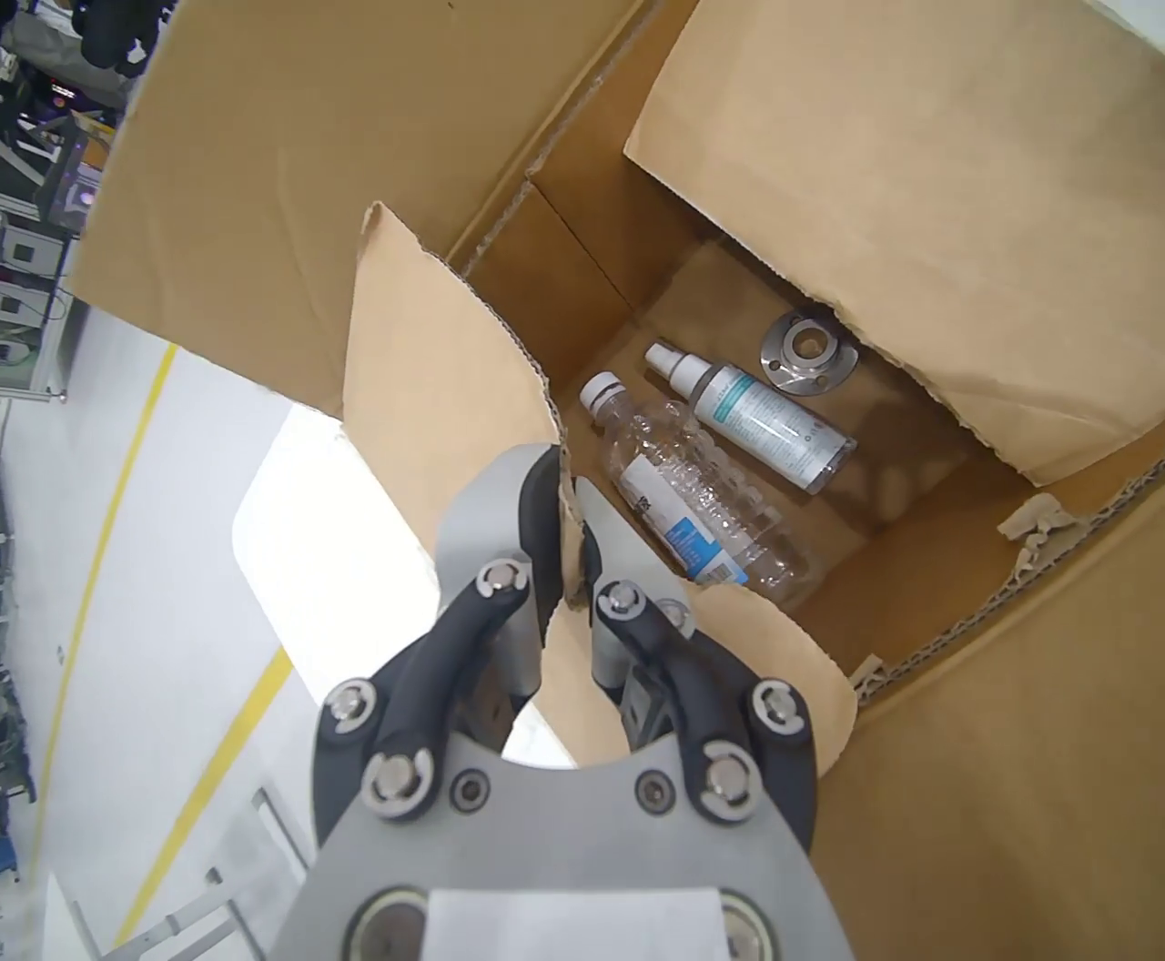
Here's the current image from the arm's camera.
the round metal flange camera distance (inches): 10.4
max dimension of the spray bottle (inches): 5.5
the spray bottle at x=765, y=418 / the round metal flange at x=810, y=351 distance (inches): 2.2
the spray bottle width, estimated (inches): 1.5
